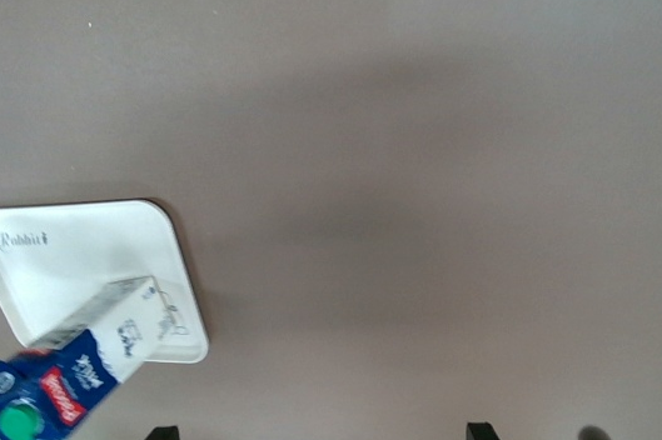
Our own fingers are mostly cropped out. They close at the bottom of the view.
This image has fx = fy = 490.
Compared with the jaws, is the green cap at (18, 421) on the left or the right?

left

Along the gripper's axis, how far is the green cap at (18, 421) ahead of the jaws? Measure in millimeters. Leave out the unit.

254

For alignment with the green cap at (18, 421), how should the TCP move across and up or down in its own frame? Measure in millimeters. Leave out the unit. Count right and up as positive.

-288, -118

